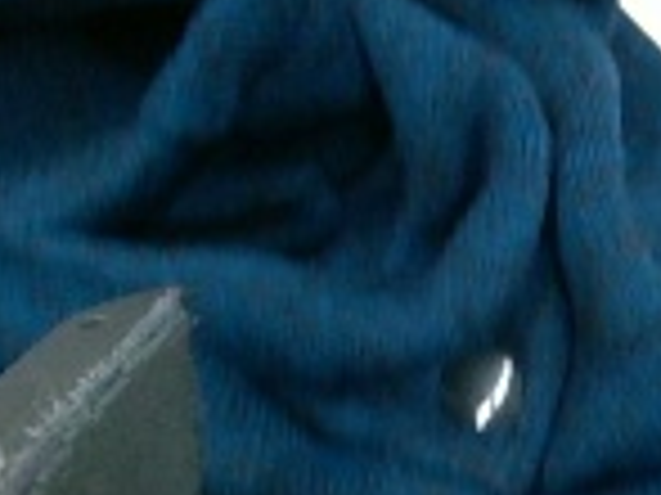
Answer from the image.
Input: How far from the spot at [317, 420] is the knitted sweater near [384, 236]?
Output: 38 mm.
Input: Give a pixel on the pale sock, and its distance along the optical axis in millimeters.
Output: Can't see any pale sock.
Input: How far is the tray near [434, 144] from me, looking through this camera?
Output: No tray in this image.
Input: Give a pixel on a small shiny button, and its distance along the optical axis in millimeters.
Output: [483, 393], 159 mm
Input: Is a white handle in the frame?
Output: No.
